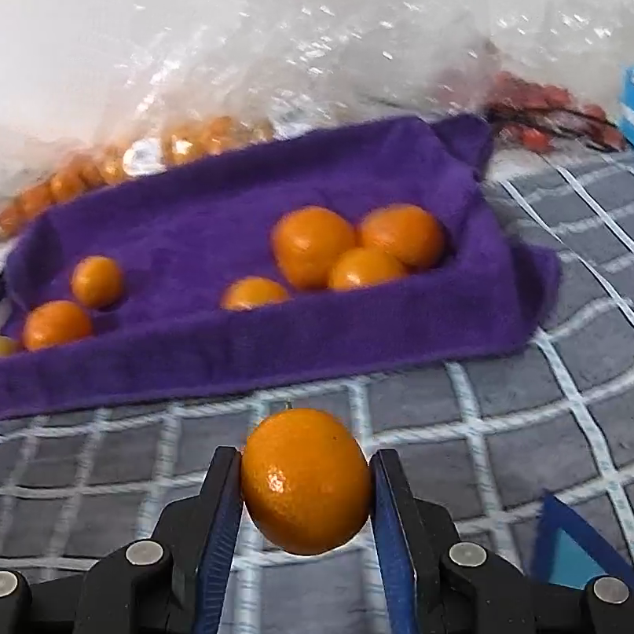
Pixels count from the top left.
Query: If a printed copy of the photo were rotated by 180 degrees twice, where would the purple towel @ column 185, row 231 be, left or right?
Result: left
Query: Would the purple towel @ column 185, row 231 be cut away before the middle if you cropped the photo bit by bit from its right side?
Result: no
